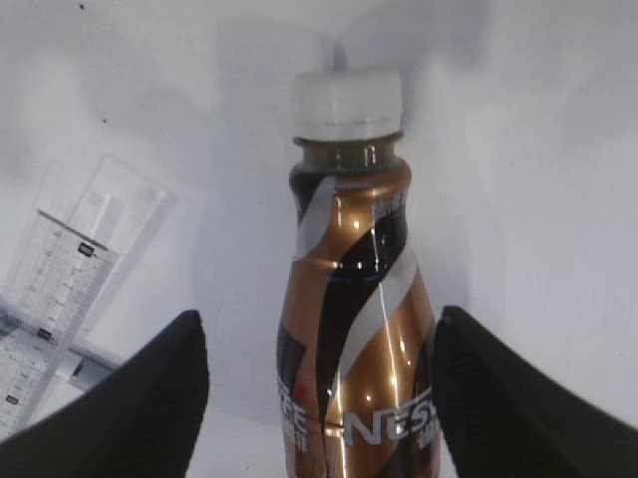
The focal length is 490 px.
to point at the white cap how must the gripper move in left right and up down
Right by 0.4 inches and up by 1.9 inches.
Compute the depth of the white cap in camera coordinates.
Roughly 5.2 inches.
